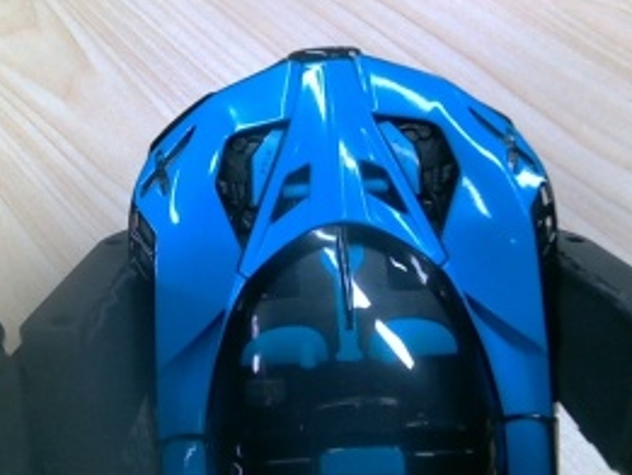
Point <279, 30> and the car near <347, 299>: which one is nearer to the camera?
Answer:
The car near <347, 299> is closer to the camera.
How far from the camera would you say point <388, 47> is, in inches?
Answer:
Somewhere near 8.9 in.
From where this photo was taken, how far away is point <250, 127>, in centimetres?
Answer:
Its depth is about 8.0 cm.
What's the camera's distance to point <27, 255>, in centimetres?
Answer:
Depth: 20.7 cm.
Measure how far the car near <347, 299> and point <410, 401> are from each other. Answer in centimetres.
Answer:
Just about 1.6 cm.
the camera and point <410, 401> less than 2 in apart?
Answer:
Nope.
